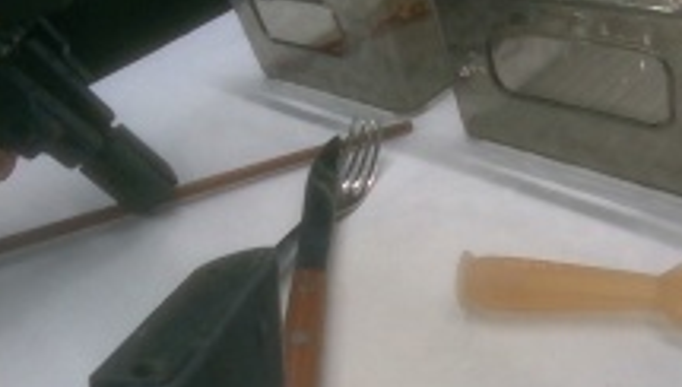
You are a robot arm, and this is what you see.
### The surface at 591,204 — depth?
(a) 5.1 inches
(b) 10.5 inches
(b)

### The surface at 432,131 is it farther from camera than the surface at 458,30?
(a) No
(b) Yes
(b)

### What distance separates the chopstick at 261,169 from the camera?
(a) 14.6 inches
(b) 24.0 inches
(a)

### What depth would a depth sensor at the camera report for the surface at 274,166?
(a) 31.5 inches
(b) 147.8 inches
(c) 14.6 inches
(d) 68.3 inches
(c)

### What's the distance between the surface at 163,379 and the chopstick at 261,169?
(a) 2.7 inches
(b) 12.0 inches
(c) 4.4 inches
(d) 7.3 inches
(b)

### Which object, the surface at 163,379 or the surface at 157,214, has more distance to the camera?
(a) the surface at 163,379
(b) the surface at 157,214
(b)

